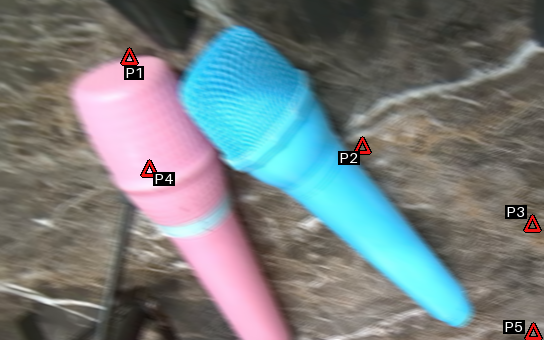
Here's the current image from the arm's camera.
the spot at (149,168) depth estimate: 16.4 centimeters.
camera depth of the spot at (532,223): 20.9 centimeters.
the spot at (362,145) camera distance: 19.6 centimeters.
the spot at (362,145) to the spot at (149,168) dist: 10.3 centimeters.
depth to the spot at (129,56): 18.8 centimeters.
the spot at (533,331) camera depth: 27.1 centimeters.
